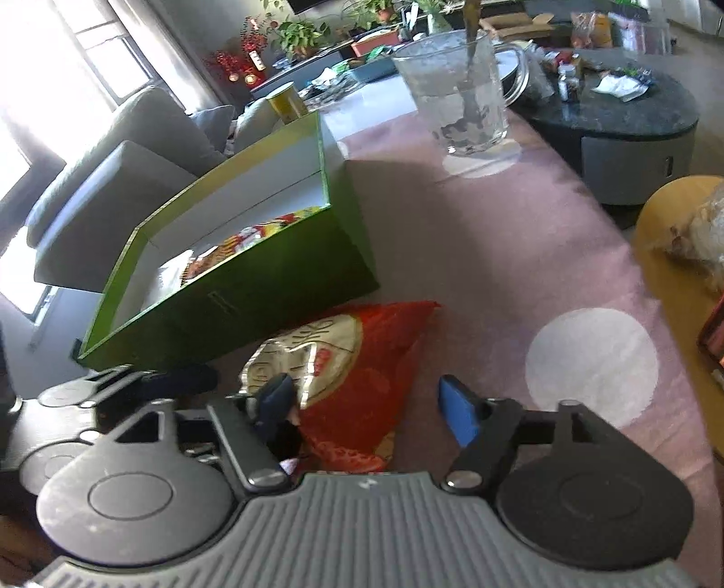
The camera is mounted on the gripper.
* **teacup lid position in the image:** Teacup lid not visible
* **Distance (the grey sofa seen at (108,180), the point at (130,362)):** 41.2 cm
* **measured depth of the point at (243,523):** 4.3 cm
